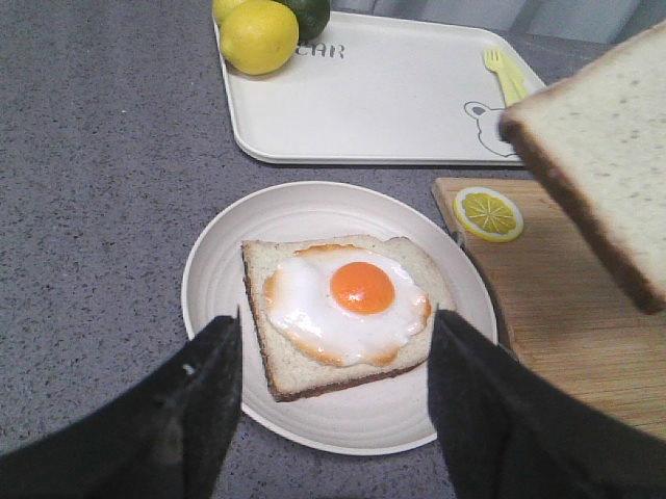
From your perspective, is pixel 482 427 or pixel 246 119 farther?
pixel 246 119

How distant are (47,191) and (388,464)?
0.933 ft

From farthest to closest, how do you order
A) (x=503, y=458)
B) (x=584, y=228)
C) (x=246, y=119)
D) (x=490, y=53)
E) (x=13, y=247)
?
(x=490, y=53), (x=246, y=119), (x=13, y=247), (x=584, y=228), (x=503, y=458)

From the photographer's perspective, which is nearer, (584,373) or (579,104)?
(579,104)

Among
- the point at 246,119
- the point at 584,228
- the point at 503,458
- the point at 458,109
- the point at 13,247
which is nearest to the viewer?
the point at 503,458

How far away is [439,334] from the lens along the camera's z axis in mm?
108

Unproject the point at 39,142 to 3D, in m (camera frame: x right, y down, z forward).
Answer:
(-0.220, -0.062, 0.384)

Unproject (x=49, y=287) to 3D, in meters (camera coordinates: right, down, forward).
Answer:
(-0.169, 0.036, 0.306)

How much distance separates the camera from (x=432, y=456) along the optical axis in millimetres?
290

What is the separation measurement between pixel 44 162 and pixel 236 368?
0.336 metres

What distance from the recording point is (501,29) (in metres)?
0.737

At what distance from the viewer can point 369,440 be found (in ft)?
0.916

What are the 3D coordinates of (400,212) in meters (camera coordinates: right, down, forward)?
(0.050, -0.011, 0.387)

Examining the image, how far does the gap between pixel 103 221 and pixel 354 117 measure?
25.5 cm

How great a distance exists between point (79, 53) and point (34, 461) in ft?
1.599

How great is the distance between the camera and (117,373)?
0.921 feet

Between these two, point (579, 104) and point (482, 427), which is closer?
point (482, 427)

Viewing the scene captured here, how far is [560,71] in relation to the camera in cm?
68.0

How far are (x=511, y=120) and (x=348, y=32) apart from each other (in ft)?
1.487

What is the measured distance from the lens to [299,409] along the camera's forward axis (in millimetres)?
285

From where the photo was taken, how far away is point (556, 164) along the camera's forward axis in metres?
0.199

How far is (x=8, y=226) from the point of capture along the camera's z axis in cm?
32.9

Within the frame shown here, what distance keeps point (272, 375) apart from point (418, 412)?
90 mm
